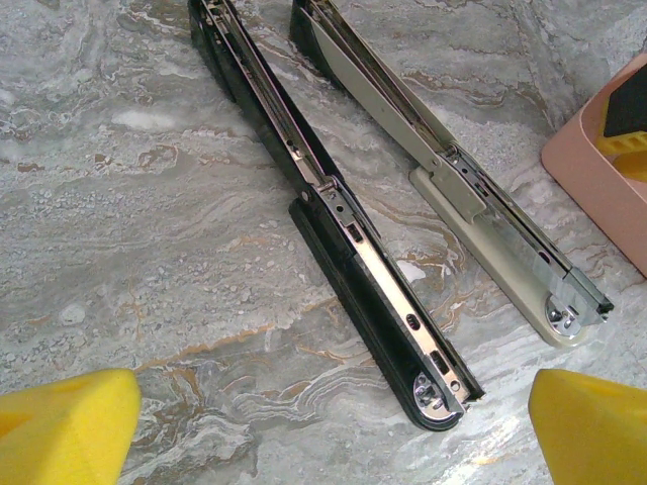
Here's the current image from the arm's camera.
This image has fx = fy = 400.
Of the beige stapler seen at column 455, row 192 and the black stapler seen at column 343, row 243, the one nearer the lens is the black stapler.
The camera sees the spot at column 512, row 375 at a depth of 24.0 centimetres.
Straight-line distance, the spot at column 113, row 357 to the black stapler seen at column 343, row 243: 12.5 centimetres.
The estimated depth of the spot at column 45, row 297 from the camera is 18.9 centimetres.
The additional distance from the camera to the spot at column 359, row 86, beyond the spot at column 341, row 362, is 4.0 centimetres.
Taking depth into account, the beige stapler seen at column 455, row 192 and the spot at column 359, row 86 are 9.2 centimetres apart.
